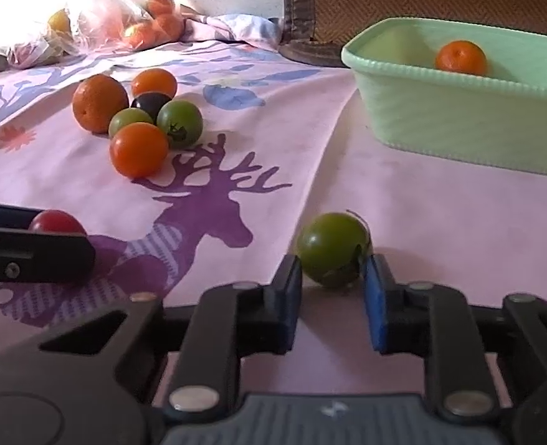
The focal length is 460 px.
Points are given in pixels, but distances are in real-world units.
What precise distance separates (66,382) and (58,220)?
128 millimetres

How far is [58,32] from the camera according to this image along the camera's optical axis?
46.6 centimetres

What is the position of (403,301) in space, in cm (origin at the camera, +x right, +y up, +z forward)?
(2.9, -1.9, 10.3)

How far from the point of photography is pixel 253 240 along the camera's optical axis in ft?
0.656

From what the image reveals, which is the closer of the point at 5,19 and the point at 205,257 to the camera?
the point at 205,257

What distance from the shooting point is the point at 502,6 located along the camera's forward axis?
0.401 m

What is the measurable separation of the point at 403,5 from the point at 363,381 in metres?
0.425

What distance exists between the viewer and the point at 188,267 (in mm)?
187

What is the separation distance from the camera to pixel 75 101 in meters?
0.284

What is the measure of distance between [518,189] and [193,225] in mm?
164

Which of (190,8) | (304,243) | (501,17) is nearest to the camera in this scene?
(304,243)

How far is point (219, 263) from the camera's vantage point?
0.189m

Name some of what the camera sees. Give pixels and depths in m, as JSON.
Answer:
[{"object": "pale green plastic basket", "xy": [491, 124], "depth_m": 0.218}, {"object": "green tomato", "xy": [332, 249], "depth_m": 0.148}]

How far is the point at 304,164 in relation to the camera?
250 millimetres

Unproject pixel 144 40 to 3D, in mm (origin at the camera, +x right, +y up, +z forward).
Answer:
(-153, 204, 493)

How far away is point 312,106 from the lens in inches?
12.39

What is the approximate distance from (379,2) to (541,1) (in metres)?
0.177

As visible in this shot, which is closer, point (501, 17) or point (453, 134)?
point (453, 134)
